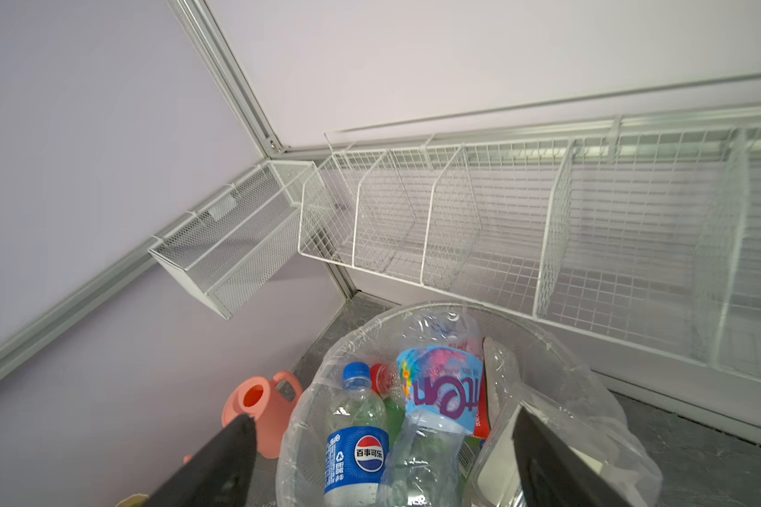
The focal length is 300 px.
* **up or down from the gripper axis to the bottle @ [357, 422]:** down
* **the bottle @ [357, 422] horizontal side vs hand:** left
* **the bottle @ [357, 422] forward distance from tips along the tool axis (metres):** 0.122
